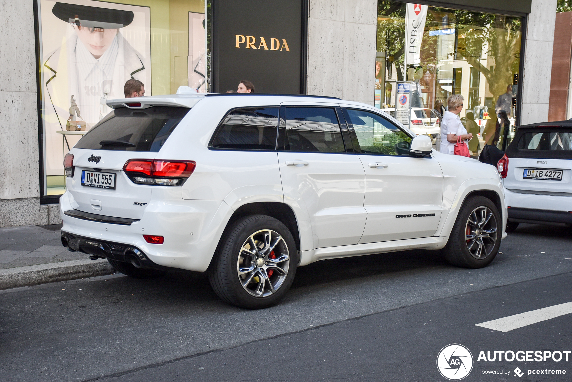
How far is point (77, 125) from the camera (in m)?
9.617
